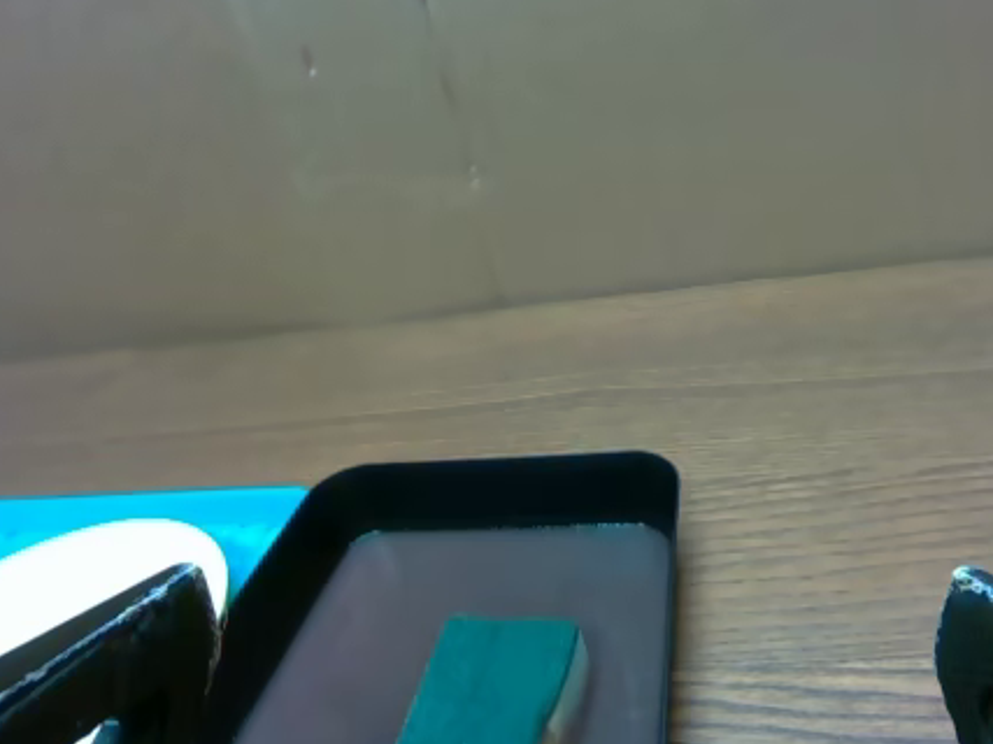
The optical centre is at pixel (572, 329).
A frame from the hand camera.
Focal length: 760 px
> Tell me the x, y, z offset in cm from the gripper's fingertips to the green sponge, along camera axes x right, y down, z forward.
(-2.6, 9.5, 17.1)
